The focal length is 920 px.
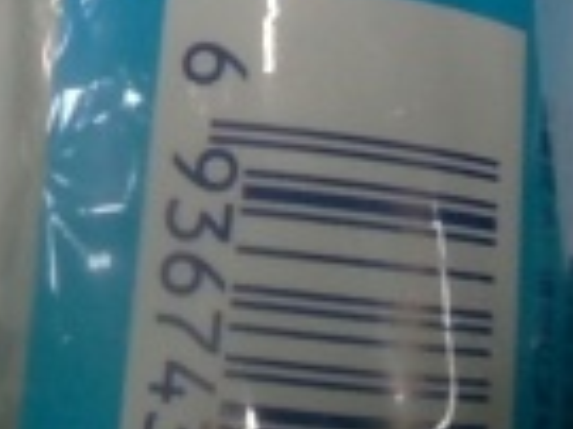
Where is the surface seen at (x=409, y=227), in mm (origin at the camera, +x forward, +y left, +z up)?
(66, -8, -1)

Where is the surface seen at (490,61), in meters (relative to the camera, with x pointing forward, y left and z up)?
(0.069, -0.014, 0.011)

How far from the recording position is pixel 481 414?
0.069 metres

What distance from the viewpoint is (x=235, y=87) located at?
63mm

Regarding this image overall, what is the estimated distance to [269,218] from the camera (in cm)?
6.3

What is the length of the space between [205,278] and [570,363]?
0.106 feet

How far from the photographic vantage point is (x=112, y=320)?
0.063 metres

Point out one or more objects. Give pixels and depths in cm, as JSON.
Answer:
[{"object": "tube", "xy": [299, 48], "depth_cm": 6.4}]

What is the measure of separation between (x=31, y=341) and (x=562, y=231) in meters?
0.042

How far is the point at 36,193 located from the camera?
64 millimetres

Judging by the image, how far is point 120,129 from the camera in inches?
2.48

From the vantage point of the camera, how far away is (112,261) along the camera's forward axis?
0.063 m

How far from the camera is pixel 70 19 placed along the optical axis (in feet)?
0.208

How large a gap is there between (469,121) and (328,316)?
17mm
